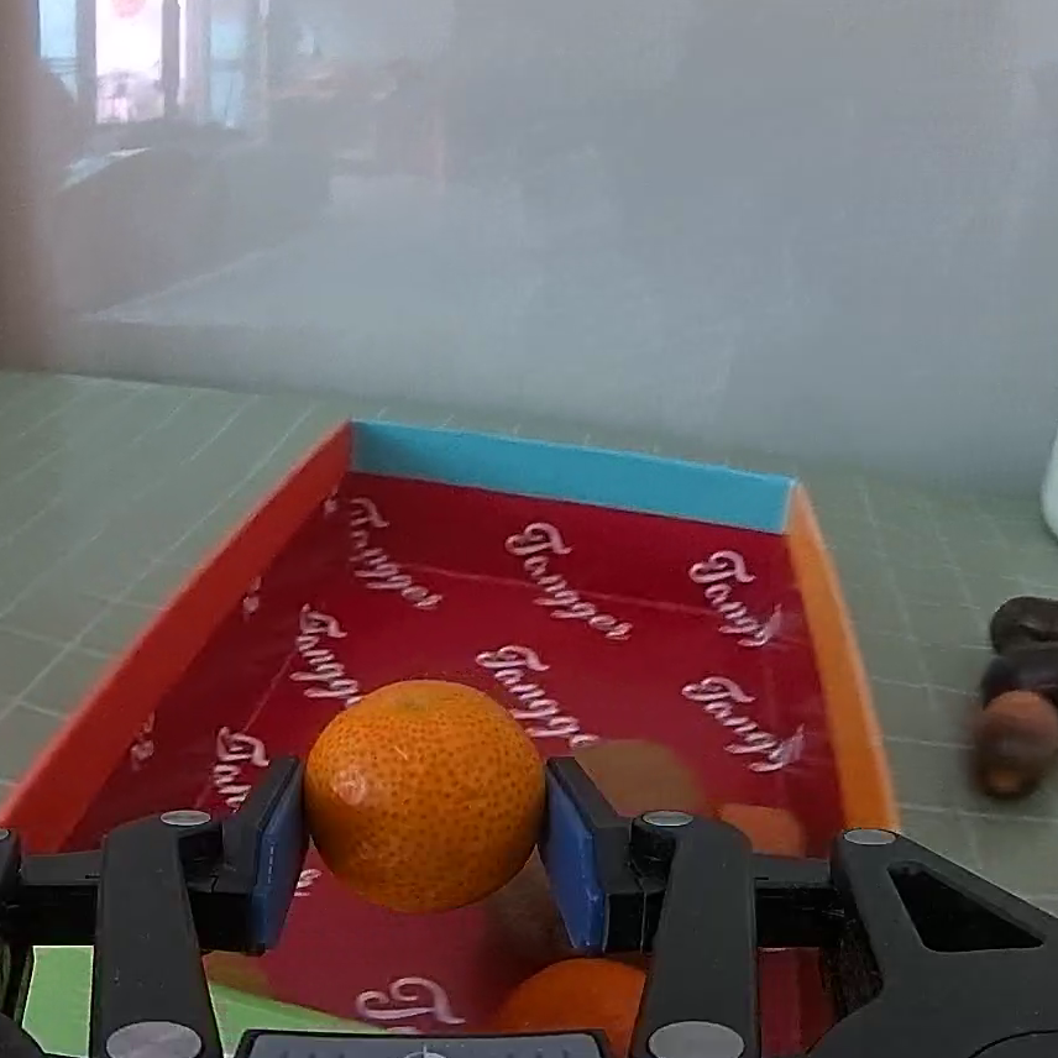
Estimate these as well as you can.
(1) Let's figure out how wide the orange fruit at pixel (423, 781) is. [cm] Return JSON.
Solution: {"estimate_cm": 3.3}
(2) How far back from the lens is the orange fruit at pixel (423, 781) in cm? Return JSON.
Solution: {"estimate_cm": 11.9}
